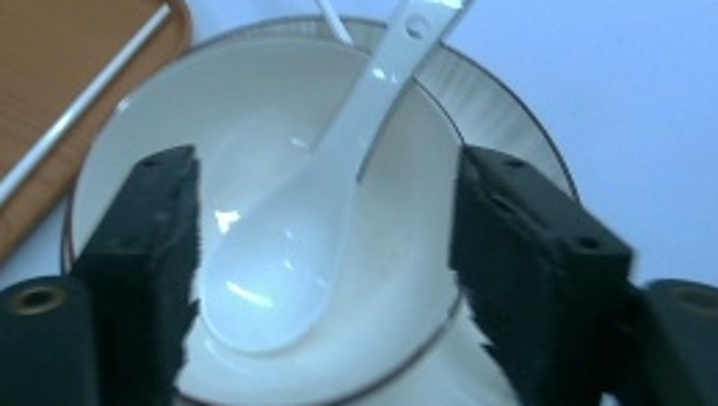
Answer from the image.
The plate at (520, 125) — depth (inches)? ~9.2 in
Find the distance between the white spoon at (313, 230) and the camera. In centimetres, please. ~19.9 cm
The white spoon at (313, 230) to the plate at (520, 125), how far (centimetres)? ~9.2 cm
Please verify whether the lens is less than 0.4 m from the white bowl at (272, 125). yes
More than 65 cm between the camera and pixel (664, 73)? no
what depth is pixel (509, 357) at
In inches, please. ~3.5 in
